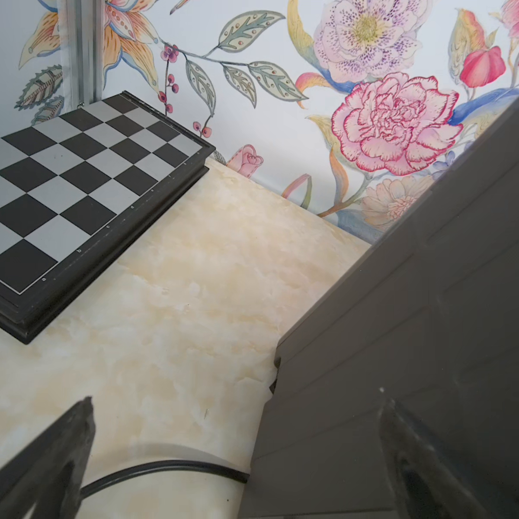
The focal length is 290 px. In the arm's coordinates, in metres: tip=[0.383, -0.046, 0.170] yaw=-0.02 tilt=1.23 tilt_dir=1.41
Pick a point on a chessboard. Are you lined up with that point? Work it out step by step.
Chessboard: pixel (15, 219)
Where the gripper would land, going straight down: (156, 481)
Gap right in the picture ≈ -0.153 m
Gap up in the picture ≈ 0.159 m
Picture right, in the arm's axes = (cos(yaw), sin(yaw)) = (cos(-0.02), sin(-0.02)) = (1.000, -0.020)
Picture up, in the arm's axes = (-sin(yaw), cos(yaw)) = (0.020, 1.000)
Move = gap right · picture right + gap up · picture up = -0.153 · (1.000, -0.020) + 0.159 · (0.020, 1.000) = (-0.150, 0.162) m
Target = tip + move = (0.383, -0.046) + (-0.150, 0.162) = (0.233, 0.116) m
Length of the move = √((-0.150)² + 0.162²) = 0.221 m
Lined up (within 0.02 m)? 0.221 ≥ 0.02, so no
